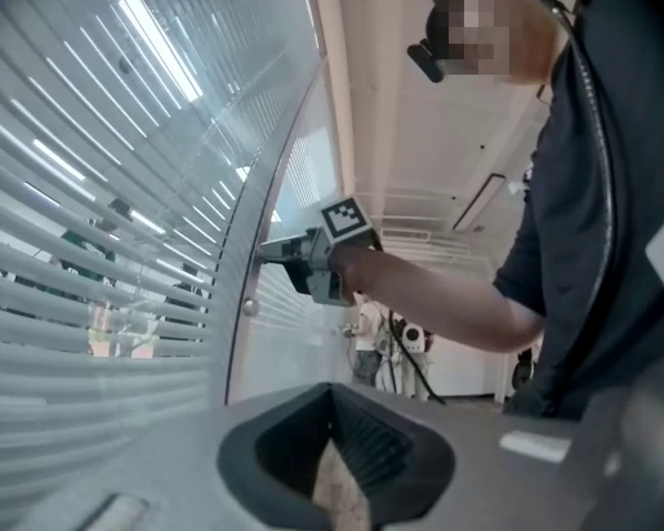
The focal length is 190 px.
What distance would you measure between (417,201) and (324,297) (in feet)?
11.008

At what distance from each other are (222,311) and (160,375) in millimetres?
121

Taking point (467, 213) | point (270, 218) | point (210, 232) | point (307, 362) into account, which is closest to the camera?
point (210, 232)

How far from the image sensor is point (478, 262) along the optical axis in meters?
3.436

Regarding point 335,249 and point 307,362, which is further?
point 307,362

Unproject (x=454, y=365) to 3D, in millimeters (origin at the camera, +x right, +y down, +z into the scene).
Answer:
(2115, 1640, 2771)

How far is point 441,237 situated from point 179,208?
4.180 meters

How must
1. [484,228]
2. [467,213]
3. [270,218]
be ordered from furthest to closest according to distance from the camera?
[484,228]
[467,213]
[270,218]

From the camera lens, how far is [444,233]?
145.13 inches

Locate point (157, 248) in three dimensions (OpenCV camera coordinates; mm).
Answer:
(-175, -22, 156)

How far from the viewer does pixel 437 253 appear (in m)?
3.387

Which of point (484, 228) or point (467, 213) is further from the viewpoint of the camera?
point (484, 228)

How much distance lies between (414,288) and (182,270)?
0.970ft

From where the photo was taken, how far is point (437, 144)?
2160 millimetres

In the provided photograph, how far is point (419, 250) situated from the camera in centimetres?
341.3

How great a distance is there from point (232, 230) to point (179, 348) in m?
0.184

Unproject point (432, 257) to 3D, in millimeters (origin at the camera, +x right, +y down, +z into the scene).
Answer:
(1859, -180, 3437)

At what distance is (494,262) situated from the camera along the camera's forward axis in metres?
3.312

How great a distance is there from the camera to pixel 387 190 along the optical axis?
2988 mm

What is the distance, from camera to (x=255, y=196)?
34.2cm

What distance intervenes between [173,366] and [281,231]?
1.244 ft

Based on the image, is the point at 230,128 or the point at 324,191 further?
the point at 324,191

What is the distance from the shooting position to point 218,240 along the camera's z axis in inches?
9.77
